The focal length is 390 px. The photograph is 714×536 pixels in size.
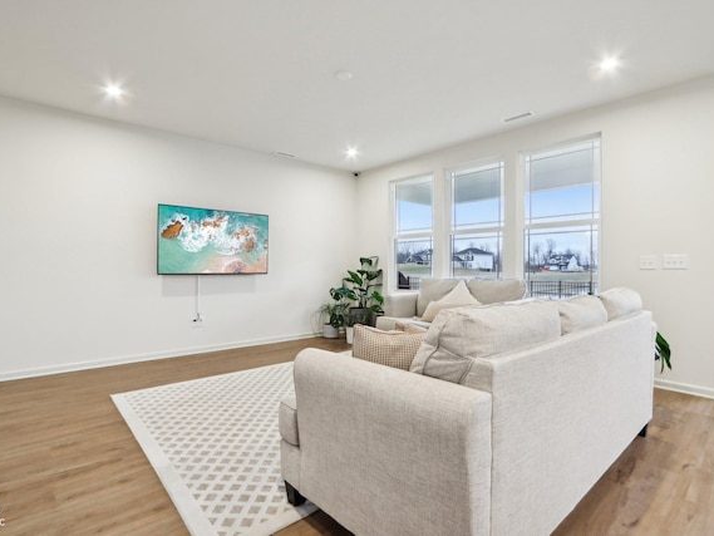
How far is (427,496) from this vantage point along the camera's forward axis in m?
1.14

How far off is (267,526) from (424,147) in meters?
4.48

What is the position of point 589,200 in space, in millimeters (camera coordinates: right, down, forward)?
(2339, -684, 3989)

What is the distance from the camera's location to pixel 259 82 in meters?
3.26

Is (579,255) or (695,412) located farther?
(579,255)

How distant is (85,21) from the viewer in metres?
2.42

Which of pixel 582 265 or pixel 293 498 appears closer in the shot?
pixel 293 498

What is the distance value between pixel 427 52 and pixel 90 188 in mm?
3502

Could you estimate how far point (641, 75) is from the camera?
3.19m

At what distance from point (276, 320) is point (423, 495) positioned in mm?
4404

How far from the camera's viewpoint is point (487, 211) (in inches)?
188

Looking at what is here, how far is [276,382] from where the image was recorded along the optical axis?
137 inches

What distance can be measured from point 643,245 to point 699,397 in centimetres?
130

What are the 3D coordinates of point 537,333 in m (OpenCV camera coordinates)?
(0.65, 0.23, 1.41)

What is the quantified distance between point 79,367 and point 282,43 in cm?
360

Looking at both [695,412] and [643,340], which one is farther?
[695,412]

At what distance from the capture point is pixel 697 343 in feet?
10.7

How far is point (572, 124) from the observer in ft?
13.0

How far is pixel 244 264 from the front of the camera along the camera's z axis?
4.94 meters

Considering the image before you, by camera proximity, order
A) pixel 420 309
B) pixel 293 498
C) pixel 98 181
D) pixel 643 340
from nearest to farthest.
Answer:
pixel 293 498 < pixel 643 340 < pixel 98 181 < pixel 420 309

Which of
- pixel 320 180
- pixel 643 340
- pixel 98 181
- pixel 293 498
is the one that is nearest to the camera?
pixel 293 498

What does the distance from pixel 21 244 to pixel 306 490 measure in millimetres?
3718

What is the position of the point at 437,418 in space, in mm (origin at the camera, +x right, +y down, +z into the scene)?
(222, 418, 1089)
